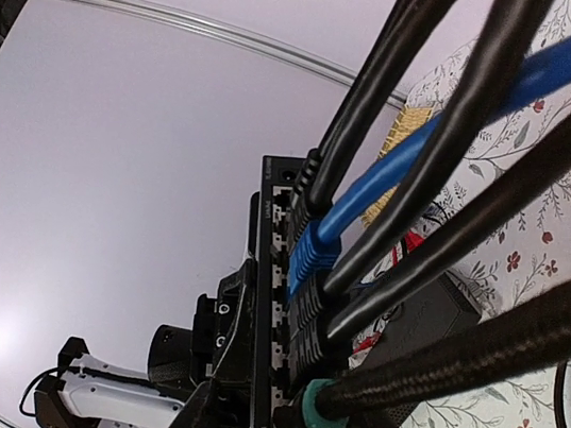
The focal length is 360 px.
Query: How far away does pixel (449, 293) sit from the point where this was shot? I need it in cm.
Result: Roughly 30.0 cm.
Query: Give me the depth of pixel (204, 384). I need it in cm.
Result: Maybe 8.7 cm.
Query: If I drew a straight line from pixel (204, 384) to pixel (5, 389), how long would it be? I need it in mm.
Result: Close to 898 mm.
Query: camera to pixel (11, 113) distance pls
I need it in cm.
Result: Pixel (11, 113) sits about 62.9 cm away.
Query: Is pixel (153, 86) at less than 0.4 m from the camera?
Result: No.
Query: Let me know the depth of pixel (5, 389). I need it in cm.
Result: I'd say 60.4 cm.
